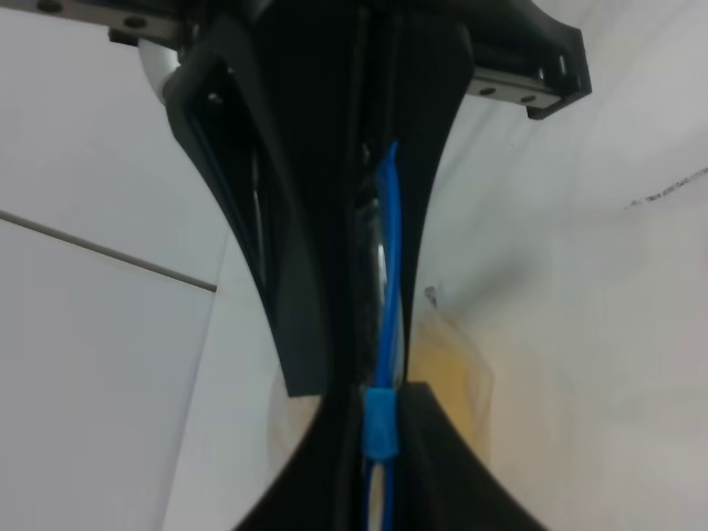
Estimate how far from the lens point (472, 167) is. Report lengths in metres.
0.338 metres

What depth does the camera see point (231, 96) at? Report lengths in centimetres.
13.6 centimetres

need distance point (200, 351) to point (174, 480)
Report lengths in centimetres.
9.2 centimetres

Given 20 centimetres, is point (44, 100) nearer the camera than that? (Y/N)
N

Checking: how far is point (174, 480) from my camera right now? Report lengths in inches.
18.8 inches

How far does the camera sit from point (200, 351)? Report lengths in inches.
19.9 inches

